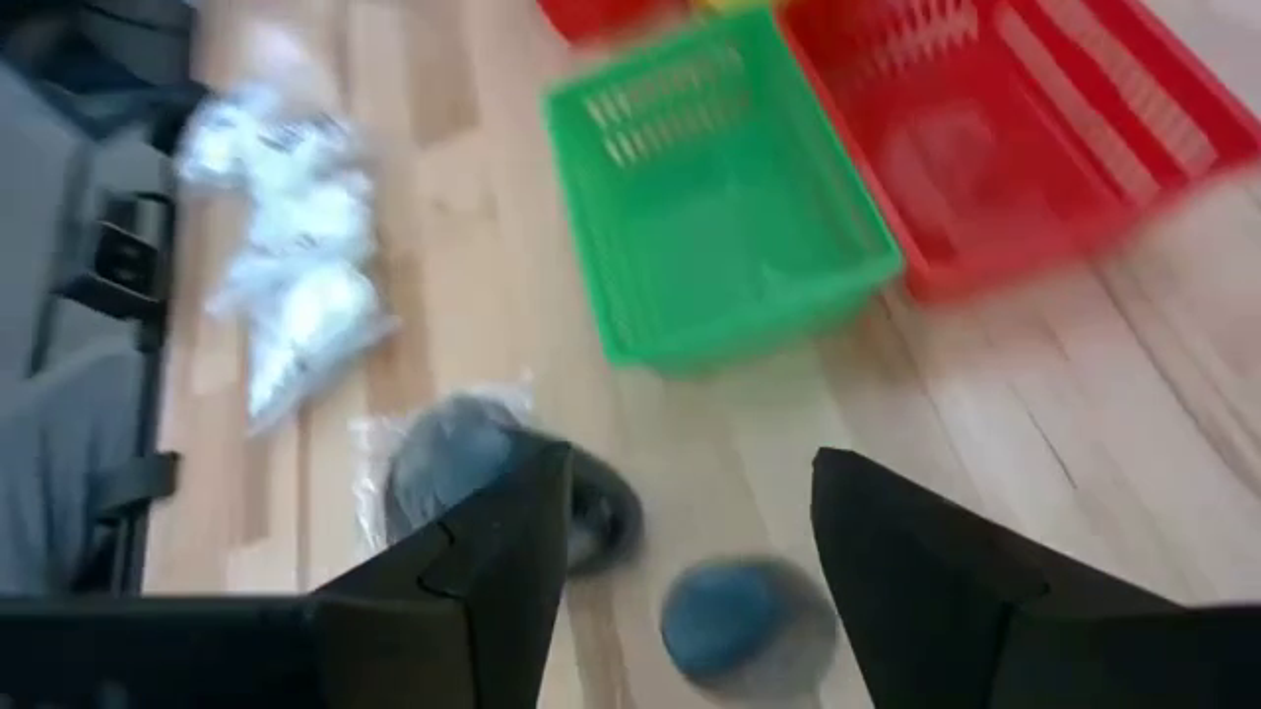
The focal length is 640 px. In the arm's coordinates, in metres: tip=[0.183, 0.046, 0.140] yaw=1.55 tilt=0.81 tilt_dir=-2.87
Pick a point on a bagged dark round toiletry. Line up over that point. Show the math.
Bagged dark round toiletry: at (724, 623)
Where the gripper would land: (775, 557)
Offset right in the image: about -0.004 m
Offset up in the image: about -0.024 m
Image right, in the arm's axes = (cos(yaw), sin(yaw)) = (cos(1.55), sin(1.55)) = (0.021, 1.000)
Image up, in the arm's axes = (-sin(yaw), cos(yaw)) = (-1.000, 0.021)
Move = offset right * image right + offset up * image up = -0.004 * (0.021, 1.000) + (-0.024) * (-1.000, 0.021) = (0.024, -0.005) m
New position = tip + move = (0.183, 0.046) + (0.024, -0.005) = (0.207, 0.041) m
Distance to move = sqrt(0.024^2 + (-0.005)^2) = 0.025 m
Lined up before moving (within 0.02 m)? 0.025 >= 0.02, so no
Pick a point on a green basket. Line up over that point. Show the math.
Green basket: at (714, 197)
Where the gripper would land: (775, 557)
Offset right in the image: about -0.015 m
Offset up in the image: about 0.173 m
Image right, in the arm's axes = (cos(yaw), sin(yaw)) = (cos(1.55), sin(1.55)) = (0.021, 1.000)
Image up, in the arm's axes = (-sin(yaw), cos(yaw)) = (-1.000, 0.021)
Move = offset right * image right + offset up * image up = -0.015 * (0.021, 1.000) + 0.173 * (-1.000, 0.021) = (-0.173, -0.011) m
New position = tip + move = (0.183, 0.046) + (-0.173, -0.011) = (0.010, 0.035) m
Distance to move = sqrt((-0.173)^2 + (-0.011)^2) = 0.173 m
Lined up before moving (within 0.02 m)? 0.173 >= 0.02, so no
